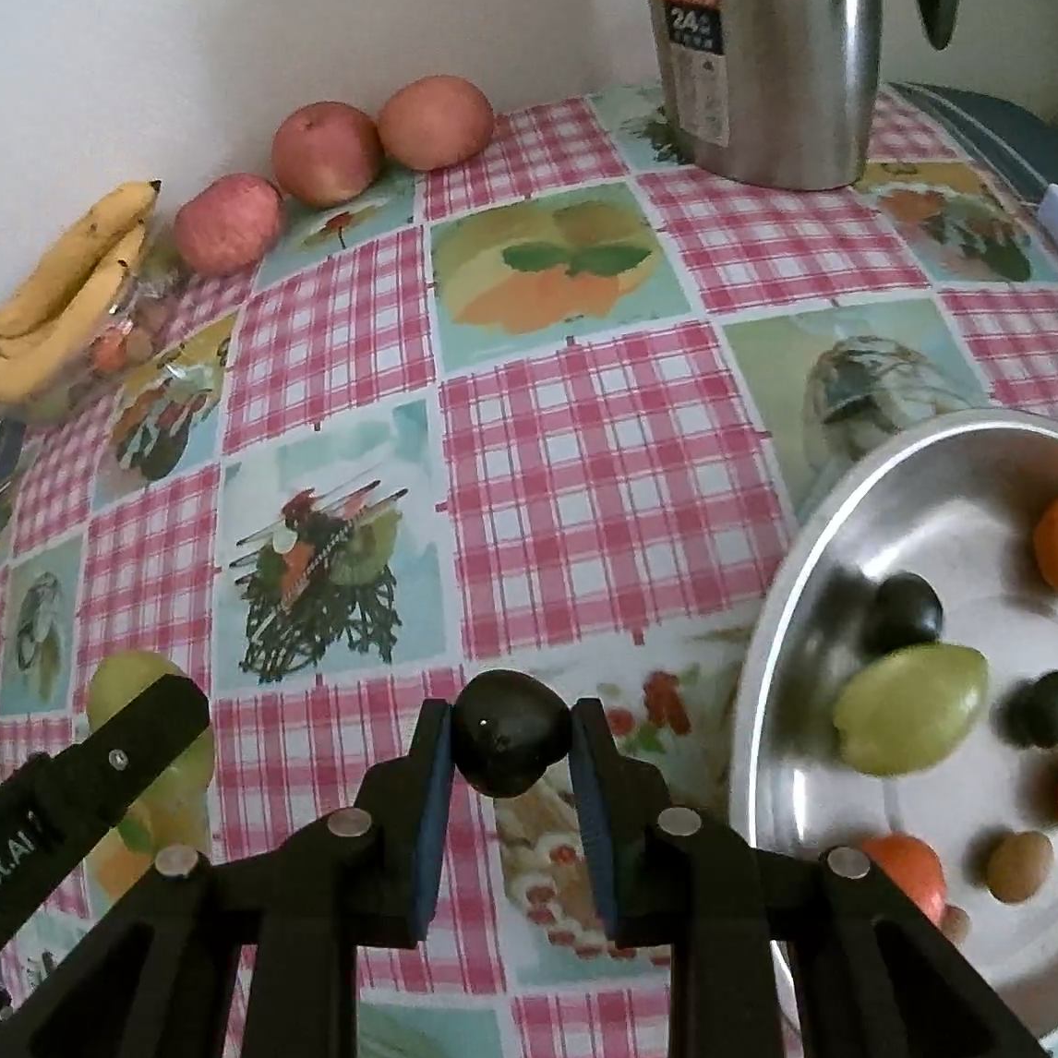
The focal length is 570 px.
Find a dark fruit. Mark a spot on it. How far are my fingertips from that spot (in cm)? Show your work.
Where the fingertips would meet: pixel (510, 727), depth ≈ 12.9 cm
Dark fruit: pixel (512, 742), depth ≈ 10.9 cm
Forward = object depth − fingertip depth = 10.9 − 12.9 = -2.0 cm
Right of the fingertips ≈ 0.0 cm
Down from the fingertips ≈ -0.2 cm
Total distance = √(forward² + right² + down²) = √((-2.0)² + 0.0² + (-0.2)²) = 2.0 cm
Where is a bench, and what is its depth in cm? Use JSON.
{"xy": [583, 489], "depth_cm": 20.3}
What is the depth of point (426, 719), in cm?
10.8
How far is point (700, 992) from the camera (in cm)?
4.5
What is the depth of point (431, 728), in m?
0.105
